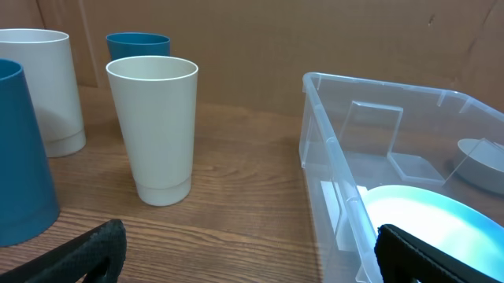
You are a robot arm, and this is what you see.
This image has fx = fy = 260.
How do I reposition the tool tip sideways and up or down so it's aimed at the blue cup @ [123, 49]?

17.7 centimeters left, 3.3 centimeters up

What distance along the pointing axis separates the jaws from the blue cup @ [123, 49]?

29.6 centimeters

